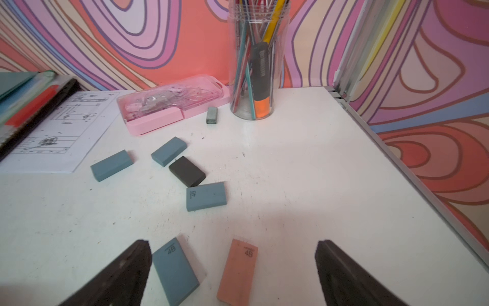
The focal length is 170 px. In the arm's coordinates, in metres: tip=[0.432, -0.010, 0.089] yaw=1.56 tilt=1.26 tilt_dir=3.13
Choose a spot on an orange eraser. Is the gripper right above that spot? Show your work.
Orange eraser: at (238, 272)
Where the gripper would land: (237, 283)
Gap right in the image ≈ 0.001 m
Gap up in the image ≈ 0.007 m
Image right, in the arm's axes = (cos(yaw), sin(yaw)) = (cos(1.56), sin(1.56)) = (0.011, 1.000)
Image up, in the arm's axes = (-sin(yaw), cos(yaw)) = (-1.000, 0.011)
Move = gap right * image right + gap up * image up = 0.001 * (0.011, 1.000) + 0.007 * (-1.000, 0.011) = (-0.007, 0.001) m
Target = tip + move = (0.432, -0.010) + (-0.007, 0.001) = (0.425, -0.009) m
Distance to move = sqrt((-0.007)^2 + 0.001^2) = 0.007 m
Lined up (within 0.02 m)? 0.007 < 0.02, so yes
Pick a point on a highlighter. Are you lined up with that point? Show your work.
Highlighter: at (260, 71)
Where the gripper would land: (237, 283)
Gap right in the image ≈ 0.029 m
Gap up in the image ≈ 0.241 m
Image right, in the arm's axes = (cos(yaw), sin(yaw)) = (cos(1.56), sin(1.56)) = (0.011, 1.000)
Image up, in the arm's axes = (-sin(yaw), cos(yaw)) = (-1.000, 0.011)
Move = gap right * image right + gap up * image up = 0.029 * (0.011, 1.000) + 0.241 * (-1.000, 0.011) = (-0.241, 0.032) m
Target = tip + move = (0.432, -0.010) + (-0.241, 0.032) = (0.191, 0.022) m
Distance to move = sqrt((-0.241)^2 + 0.032^2) = 0.243 m
Lined up (within 0.02 m)? 0.243 >= 0.02, so no
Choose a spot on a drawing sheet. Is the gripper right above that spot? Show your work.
Drawing sheet: at (52, 131)
Where the gripper would land: (237, 283)
Gap right in the image ≈ -0.310 m
Gap up in the image ≈ 0.188 m
Image right, in the arm's axes = (cos(yaw), sin(yaw)) = (cos(1.56), sin(1.56)) = (0.011, 1.000)
Image up, in the arm's axes = (-sin(yaw), cos(yaw)) = (-1.000, 0.011)
Move = gap right * image right + gap up * image up = -0.310 * (0.011, 1.000) + 0.188 * (-1.000, 0.011) = (-0.191, -0.308) m
Target = tip + move = (0.432, -0.010) + (-0.191, -0.308) = (0.241, -0.318) m
Distance to move = sqrt((-0.191)^2 + (-0.308)^2) = 0.362 m
Lined up (within 0.02 m)? 0.362 >= 0.02, so no
